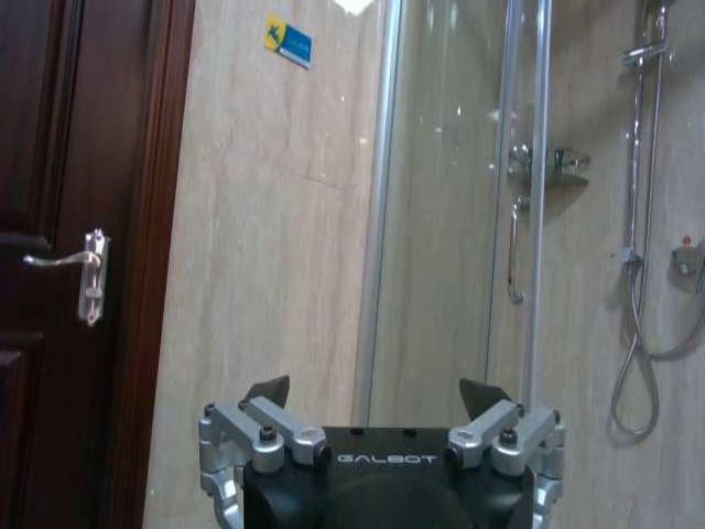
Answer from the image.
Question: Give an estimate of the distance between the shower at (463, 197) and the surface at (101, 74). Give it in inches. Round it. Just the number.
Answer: 32

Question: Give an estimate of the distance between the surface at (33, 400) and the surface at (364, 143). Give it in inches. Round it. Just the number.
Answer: 34

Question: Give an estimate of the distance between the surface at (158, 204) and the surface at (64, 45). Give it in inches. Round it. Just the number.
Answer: 12

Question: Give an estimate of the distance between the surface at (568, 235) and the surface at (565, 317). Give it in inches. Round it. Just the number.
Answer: 10

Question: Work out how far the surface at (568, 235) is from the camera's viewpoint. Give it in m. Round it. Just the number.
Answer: 1.43

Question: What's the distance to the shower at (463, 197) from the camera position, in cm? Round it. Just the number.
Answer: 82

